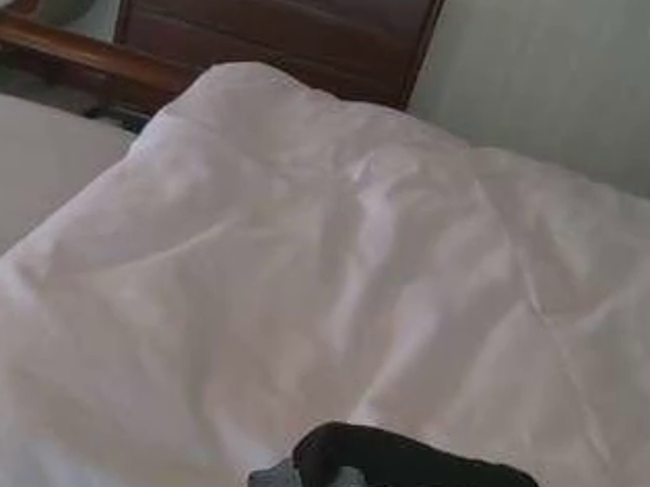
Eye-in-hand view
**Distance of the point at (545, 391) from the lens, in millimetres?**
676 millimetres

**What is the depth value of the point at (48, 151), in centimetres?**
137.1 centimetres

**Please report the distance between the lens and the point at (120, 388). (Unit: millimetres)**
458 millimetres

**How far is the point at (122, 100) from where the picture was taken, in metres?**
3.127 metres

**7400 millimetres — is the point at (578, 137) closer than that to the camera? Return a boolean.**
true

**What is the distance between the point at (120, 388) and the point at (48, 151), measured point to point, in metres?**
1.010 metres

